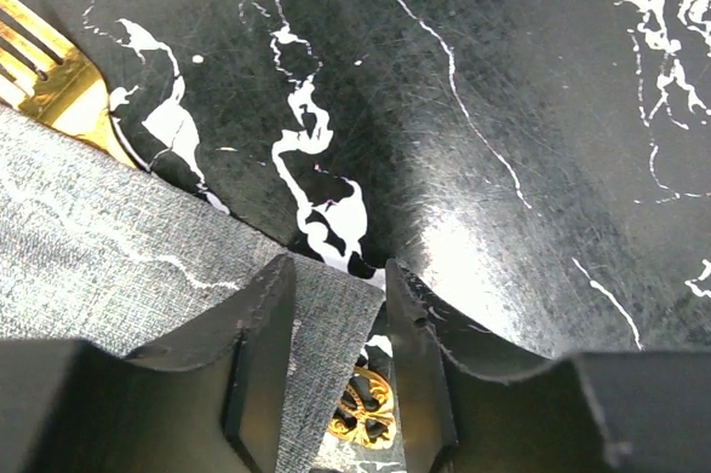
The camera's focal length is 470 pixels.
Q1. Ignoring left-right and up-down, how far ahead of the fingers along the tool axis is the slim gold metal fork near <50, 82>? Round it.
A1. 4cm

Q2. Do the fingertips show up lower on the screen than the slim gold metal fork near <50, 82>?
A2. yes

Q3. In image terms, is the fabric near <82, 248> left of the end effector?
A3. yes

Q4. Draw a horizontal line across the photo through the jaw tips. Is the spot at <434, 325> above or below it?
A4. below

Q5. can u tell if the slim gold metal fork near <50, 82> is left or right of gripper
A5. left

